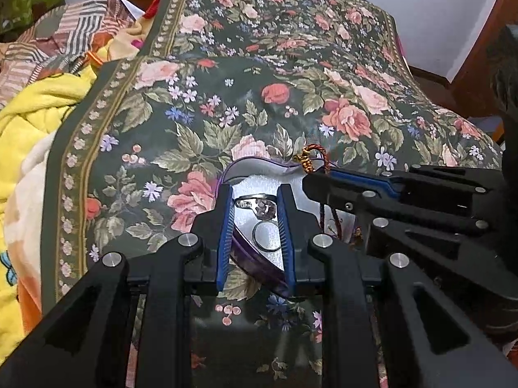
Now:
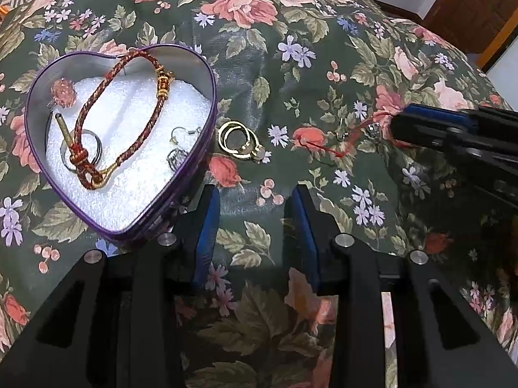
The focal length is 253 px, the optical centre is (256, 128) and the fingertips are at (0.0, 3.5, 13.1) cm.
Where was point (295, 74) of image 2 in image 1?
[384, 175]
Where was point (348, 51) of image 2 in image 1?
[414, 153]
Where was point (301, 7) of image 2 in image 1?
[382, 115]
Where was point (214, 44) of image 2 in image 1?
[335, 151]
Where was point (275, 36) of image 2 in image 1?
[373, 147]
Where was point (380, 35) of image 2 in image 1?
[433, 135]
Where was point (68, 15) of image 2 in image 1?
[195, 97]
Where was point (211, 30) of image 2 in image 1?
[332, 140]
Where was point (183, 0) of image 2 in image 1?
[306, 108]
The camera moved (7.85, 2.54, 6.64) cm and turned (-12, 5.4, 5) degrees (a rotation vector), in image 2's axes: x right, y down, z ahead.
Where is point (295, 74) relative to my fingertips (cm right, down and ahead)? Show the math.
Same point in image 1: (384, 175)
Lens distortion: too large to triangulate
Estimated depth ~ 17.0 cm
Right of the camera = (x - centre x) * depth / focal length = (295 - 256) * 17.0 / 253 = 2.6 cm
Down from the camera = (y - centre y) * depth / focal length = (74 - 128) * 17.0 / 253 = -3.6 cm
From the fingertips = (right, down, depth) - fingertips = (2.6, -3.6, 17.0) - (0.0, 3.5, 13.1) = (2.6, -7.1, 3.9) cm
If I closed now, would that point be between the fingertips? no
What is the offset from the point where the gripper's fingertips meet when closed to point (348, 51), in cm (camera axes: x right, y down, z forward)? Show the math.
Same point in image 1: (414, 153)
Lens distortion: too large to triangulate
Estimated depth ~ 19.6 cm
Right of the camera ~ 7.8 cm
Down from the camera ~ -6.5 cm
From the fingertips = (right, down, depth) - fingertips = (7.8, -6.5, 19.6) - (0.0, 3.5, 13.1) = (7.8, -10.0, 6.5) cm
If I closed now, would that point be between the fingertips? no
